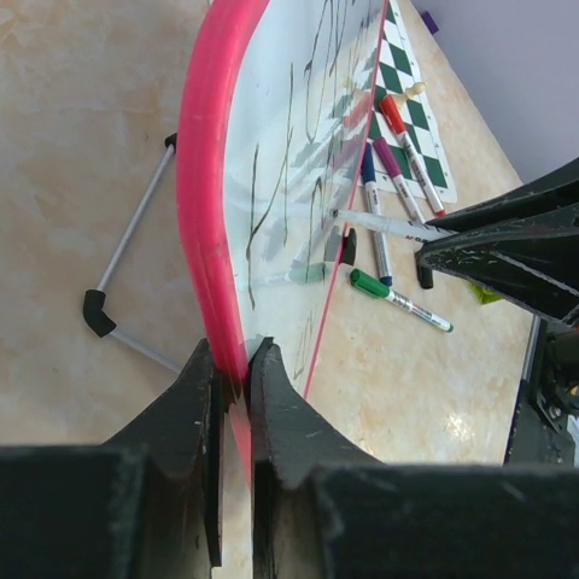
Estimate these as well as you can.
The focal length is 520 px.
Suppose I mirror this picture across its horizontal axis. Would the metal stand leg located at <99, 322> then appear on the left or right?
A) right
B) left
B

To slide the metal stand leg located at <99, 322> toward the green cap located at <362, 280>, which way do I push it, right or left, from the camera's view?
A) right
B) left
A

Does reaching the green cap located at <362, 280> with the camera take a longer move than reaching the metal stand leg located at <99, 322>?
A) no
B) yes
B

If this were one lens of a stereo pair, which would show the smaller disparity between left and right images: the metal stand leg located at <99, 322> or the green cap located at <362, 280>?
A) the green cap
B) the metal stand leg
A

